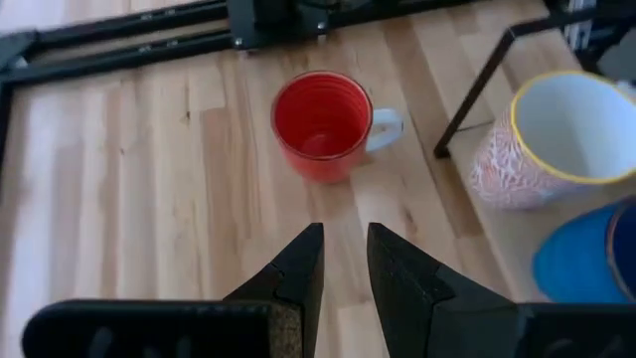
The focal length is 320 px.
the yellow-lined mug located at (557, 147) z distance from camera: 22.2cm
TCP vertical move in camera frame for the blue mug located at (583, 268): down
required lateral move for the blue mug located at (583, 268): right
L/R of the yellow-lined mug located at (557, 147) w.r.t. gripper: right
the blue mug located at (583, 268) depth along approach from the gripper tips: 8.3cm
